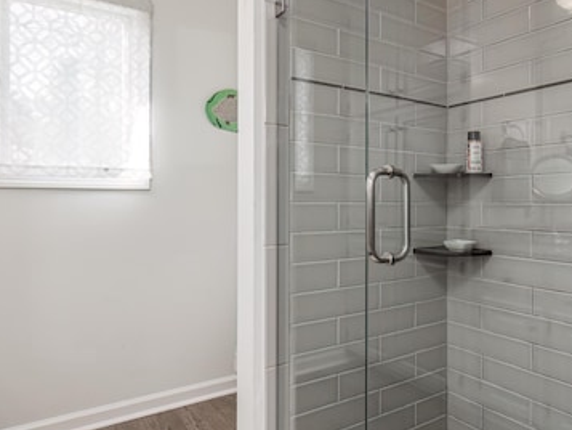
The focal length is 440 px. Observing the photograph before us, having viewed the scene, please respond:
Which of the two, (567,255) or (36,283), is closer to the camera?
(567,255)

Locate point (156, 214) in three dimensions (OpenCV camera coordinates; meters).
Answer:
(-0.72, -0.01, 2.55)

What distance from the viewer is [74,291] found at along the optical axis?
2.35 meters

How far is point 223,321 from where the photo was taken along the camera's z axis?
108 inches

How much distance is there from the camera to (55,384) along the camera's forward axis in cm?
231

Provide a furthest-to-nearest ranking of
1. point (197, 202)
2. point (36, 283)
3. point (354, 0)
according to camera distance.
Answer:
point (197, 202), point (36, 283), point (354, 0)

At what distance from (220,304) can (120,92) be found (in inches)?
52.6

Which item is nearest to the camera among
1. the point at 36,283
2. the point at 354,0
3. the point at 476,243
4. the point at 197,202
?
the point at 354,0

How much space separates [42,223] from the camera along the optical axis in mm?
2269

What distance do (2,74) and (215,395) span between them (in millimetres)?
2038

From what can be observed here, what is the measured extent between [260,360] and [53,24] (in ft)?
6.30

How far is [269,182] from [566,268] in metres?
1.17

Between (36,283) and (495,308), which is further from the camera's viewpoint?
(36,283)

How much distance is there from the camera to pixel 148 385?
254 centimetres

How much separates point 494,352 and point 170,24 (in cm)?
237

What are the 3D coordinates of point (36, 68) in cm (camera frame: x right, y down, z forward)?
(-120, -71, 222)

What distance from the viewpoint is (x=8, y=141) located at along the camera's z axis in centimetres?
218

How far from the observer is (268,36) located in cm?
157

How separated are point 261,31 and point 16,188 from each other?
1.45 m

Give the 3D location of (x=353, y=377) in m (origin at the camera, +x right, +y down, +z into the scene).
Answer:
(0.25, 0.59, 1.61)

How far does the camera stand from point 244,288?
1632mm

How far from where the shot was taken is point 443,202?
1873mm
